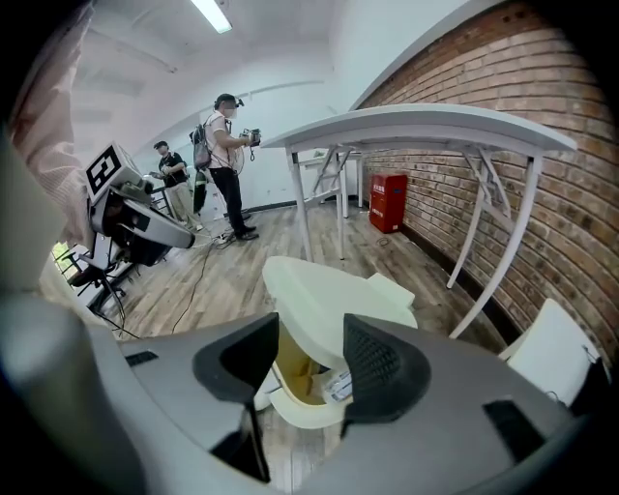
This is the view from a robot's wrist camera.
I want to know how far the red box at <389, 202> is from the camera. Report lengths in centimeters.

approximately 116.4 cm

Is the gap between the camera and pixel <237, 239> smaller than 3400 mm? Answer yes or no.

yes

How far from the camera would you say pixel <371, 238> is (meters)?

approximately 1.266 m

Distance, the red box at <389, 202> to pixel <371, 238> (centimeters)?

approximately 35.7 cm

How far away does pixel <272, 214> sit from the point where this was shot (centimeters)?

approximately 240.0 cm

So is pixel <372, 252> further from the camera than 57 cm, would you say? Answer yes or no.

yes

